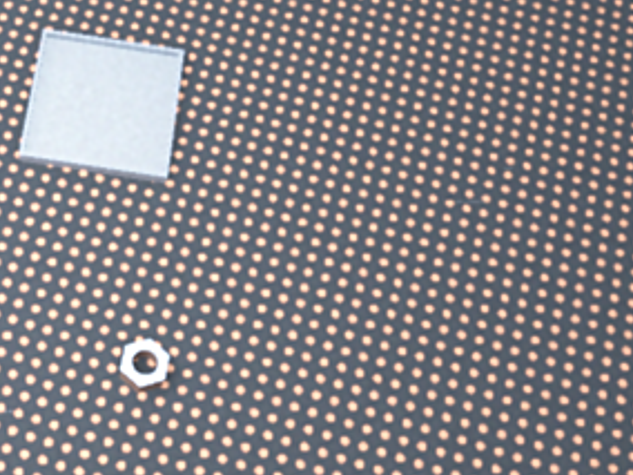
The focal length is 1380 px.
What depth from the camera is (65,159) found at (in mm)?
1088

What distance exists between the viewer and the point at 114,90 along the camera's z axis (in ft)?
3.720

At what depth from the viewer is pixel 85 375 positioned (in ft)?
3.362

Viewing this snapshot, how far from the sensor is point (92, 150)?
3.625 ft

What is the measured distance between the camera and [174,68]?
45.46 inches
